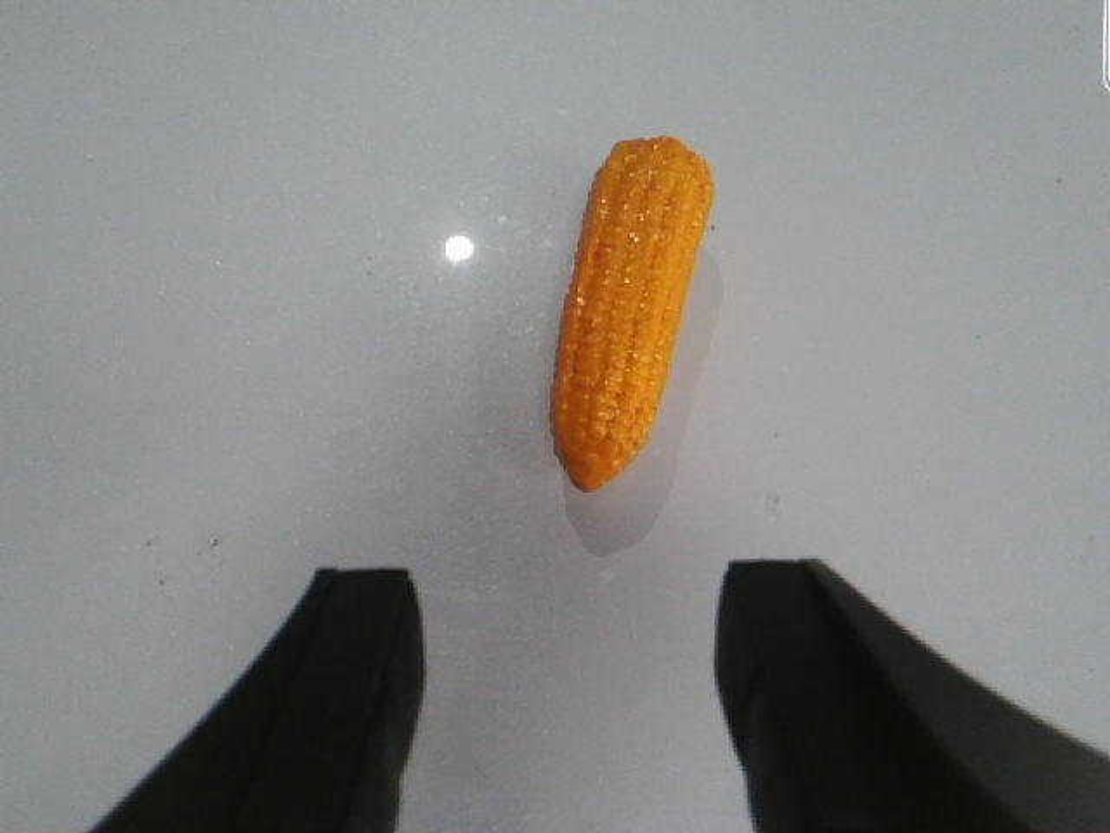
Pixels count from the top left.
The corn width? 41 millimeters
Report the longest visible dimension of the corn. 133 millimeters
